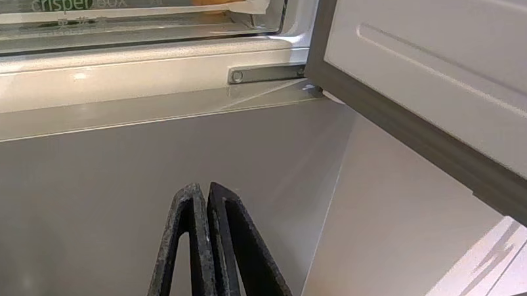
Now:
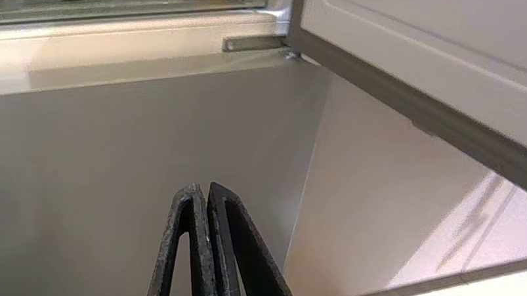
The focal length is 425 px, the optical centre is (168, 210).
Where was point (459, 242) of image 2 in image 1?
[480, 273]
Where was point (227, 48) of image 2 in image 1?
[234, 81]
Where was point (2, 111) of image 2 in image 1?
out of view
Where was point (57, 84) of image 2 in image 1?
[28, 132]
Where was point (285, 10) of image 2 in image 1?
[302, 36]
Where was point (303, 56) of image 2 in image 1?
[325, 93]
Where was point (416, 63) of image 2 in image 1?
[489, 124]
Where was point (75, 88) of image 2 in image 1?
[50, 137]
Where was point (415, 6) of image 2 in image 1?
[490, 50]
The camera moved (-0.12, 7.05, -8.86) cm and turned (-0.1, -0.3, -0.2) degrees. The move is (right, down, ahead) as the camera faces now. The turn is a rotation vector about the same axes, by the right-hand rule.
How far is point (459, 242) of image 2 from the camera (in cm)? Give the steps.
In image 1: (480, 273)
Lens distortion: too large to triangulate
Depth by eye ≈ 109.3 cm
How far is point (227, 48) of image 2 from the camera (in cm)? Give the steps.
In image 1: (234, 81)
Lens distortion: small
With the camera's turn undone = (234, 81) rotated by (0.1, 0.3, 0.2) degrees = (237, 80)
Shift in y = 80 - 48 = 32 px
Pixels from centre = 80 - 210 = -130 px
Depth = (focal length · move down - pixels from centre · move ahead) / shift = (425 · 7.05 - (-130) · (-8.86)) / 32 = (2996.25 - 1151.8) / 32 = 1844.45 / 32 = 57.6 cm
